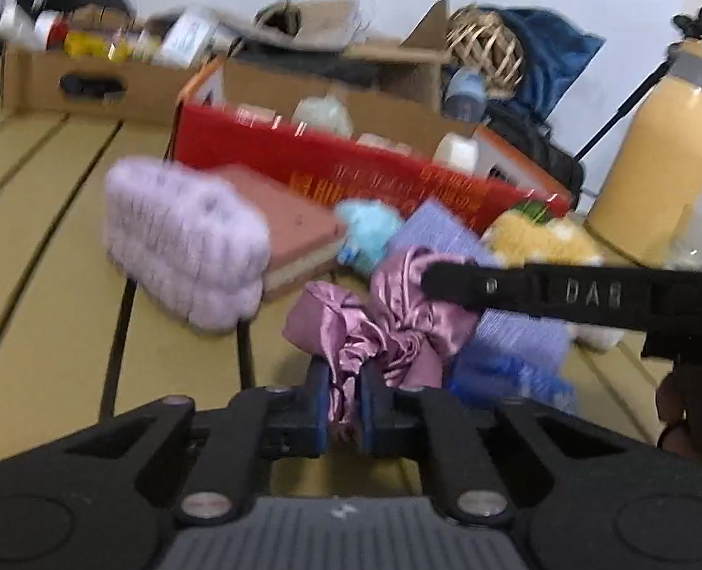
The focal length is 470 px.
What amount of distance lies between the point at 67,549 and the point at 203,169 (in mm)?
299

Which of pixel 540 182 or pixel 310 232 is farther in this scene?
pixel 540 182

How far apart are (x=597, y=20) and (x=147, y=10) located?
117.1cm

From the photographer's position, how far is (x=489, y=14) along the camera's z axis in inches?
34.81

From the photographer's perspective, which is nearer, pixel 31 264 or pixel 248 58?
pixel 31 264

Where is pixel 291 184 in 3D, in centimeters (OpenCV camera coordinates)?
(-4.3, -7.1, 33.0)

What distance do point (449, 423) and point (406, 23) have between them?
1088 mm

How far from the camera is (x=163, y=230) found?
203mm

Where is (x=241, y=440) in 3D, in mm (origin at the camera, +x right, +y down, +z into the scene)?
(-19, 28, 80)

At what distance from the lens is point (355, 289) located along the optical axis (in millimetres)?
289

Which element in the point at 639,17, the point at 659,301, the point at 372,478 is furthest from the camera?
the point at 639,17

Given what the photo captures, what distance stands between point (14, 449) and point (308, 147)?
25.8 cm

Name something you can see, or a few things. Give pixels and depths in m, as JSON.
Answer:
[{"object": "tabletop", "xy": [1, 260], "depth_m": 0.205}]

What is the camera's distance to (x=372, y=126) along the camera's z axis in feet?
1.751

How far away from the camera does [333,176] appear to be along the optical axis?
12.99 inches

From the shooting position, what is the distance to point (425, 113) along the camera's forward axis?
53.3cm

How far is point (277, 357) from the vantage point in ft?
0.717

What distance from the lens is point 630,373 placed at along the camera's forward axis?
304 mm
